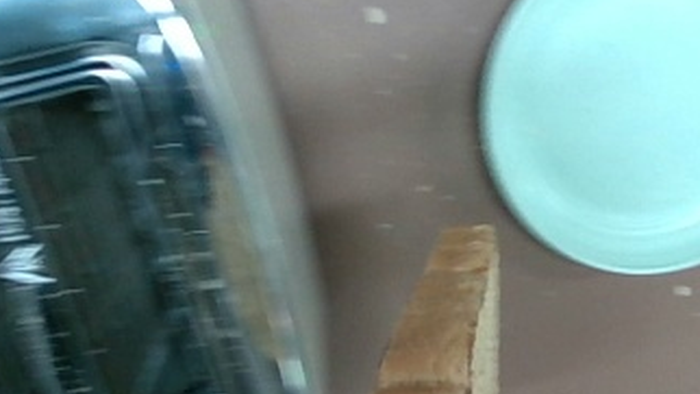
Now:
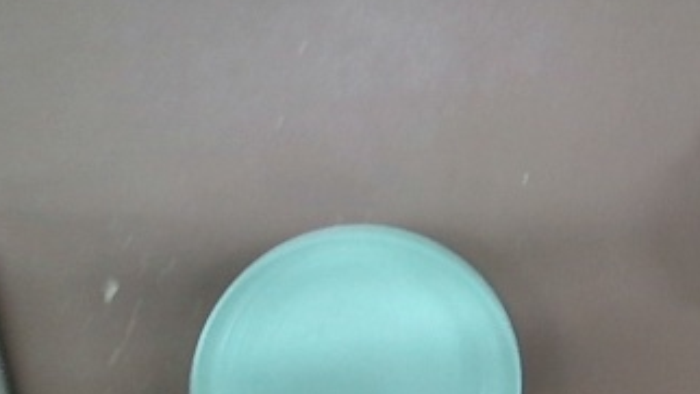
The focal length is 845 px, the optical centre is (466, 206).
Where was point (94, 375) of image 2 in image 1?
[365, 114]
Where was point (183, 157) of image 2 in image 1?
out of view
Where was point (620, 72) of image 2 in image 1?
out of view
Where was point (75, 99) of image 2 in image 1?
out of view
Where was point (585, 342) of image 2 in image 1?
out of view
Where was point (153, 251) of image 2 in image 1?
out of view
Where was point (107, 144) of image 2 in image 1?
out of view
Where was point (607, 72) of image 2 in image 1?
out of view
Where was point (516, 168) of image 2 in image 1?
out of view
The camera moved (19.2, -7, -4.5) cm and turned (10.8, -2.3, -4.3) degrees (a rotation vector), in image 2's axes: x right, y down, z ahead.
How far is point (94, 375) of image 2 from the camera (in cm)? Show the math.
Match in image 1: (365, 114)
Lens distortion: small
Without the rotation = (365, 114) rotated by (-10.8, 2.3, 4.3) degrees = (401, 268)
Shift in x = 401 - 94 = 307 px
Pixels from centre = 401 - 466 = -65 px
Depth = (focal length * move right - pixels from centre * move ahead) / shift = (845 * 19.2 - (-65) * (-4.5)) / 307 = (16224 - 292.5) / 307 = 15931.5 / 307 = 51.9 cm
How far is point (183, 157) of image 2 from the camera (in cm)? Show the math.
Match in image 1: out of view, so can't triangulate
Depth by eye: about 51.1 cm
